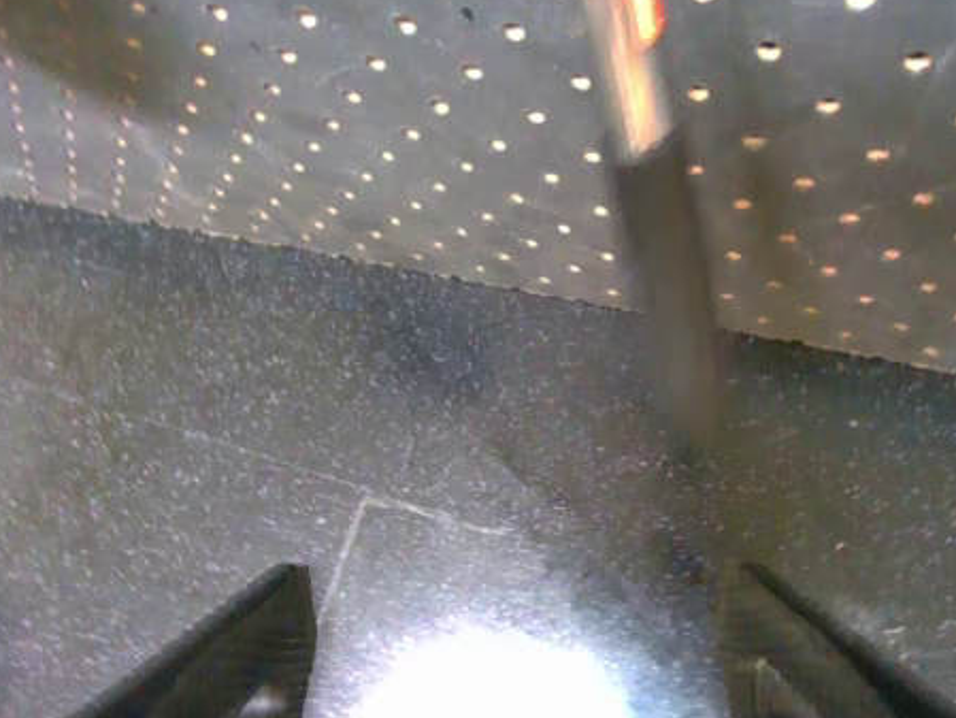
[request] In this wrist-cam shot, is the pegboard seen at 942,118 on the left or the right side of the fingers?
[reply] It's right for the pegboard seen at 942,118.
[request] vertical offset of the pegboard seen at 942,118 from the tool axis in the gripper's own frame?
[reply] The gripper should go 5.2 cm up.
